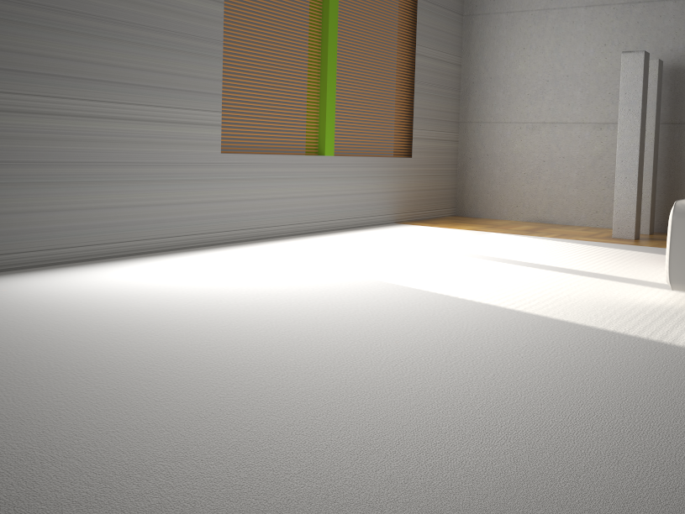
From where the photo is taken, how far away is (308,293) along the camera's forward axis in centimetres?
372

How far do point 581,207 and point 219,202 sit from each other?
4148mm

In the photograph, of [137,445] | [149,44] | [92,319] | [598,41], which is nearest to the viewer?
[137,445]

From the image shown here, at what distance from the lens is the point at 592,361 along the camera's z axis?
262cm

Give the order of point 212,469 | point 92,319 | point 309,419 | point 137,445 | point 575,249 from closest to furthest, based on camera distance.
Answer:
1. point 212,469
2. point 137,445
3. point 309,419
4. point 92,319
5. point 575,249

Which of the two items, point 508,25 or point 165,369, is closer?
point 165,369

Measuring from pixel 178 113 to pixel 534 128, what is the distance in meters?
4.39

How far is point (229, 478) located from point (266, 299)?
192 centimetres

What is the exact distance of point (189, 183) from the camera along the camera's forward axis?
16.9 feet

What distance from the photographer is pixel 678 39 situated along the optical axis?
7014 millimetres

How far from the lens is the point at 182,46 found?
494cm

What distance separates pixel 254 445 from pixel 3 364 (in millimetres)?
1057

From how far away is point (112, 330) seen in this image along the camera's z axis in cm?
290

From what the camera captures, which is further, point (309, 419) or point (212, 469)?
point (309, 419)

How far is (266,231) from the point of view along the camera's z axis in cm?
586

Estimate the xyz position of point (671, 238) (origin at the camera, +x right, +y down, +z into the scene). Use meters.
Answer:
(1.60, -0.09, 3.56)

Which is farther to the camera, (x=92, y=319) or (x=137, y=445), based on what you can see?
(x=92, y=319)

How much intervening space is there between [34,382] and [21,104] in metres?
2.31

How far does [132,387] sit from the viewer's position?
88.3 inches

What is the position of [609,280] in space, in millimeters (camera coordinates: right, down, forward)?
(1573, 141, 4334)

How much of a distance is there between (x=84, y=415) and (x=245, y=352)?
2.35 feet

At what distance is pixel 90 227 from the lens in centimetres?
453

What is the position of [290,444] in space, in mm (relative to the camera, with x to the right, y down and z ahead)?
(-124, 450, 1843)
